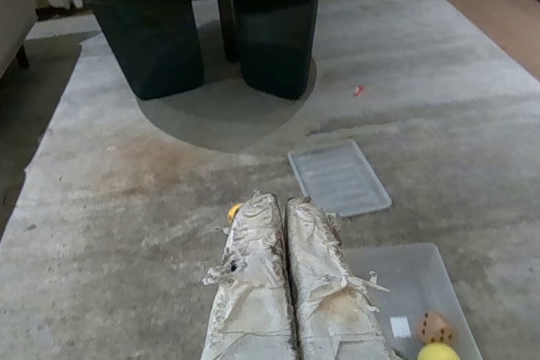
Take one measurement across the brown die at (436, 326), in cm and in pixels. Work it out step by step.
Real size ≈ 5.5 cm
Edges: (420, 326), (455, 328)
Size in pixels = √((455 - 420)² + (328 - 326)²) = 35 px
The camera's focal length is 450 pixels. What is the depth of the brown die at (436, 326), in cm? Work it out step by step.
Distance from the camera = focal length × real size / size in pixels = 450 × 5.5 / 35 = 70.7 cm
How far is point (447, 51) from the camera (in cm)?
153.6
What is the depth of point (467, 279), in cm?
87.7
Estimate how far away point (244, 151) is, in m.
1.25
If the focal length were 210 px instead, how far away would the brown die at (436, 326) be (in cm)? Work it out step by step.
Distance from the camera = focal length × real size / size in pixels = 210 × 5.5 / 35 = 33.0 cm
